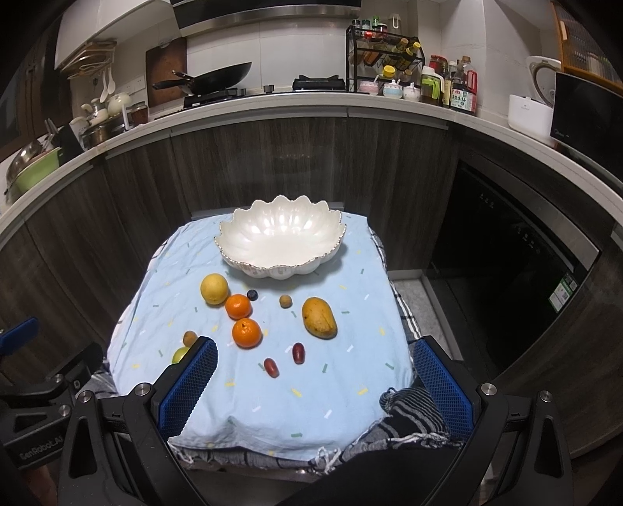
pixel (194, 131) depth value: 614 millimetres.
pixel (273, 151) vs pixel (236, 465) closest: Pixel (236, 465).
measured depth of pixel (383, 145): 688 millimetres.
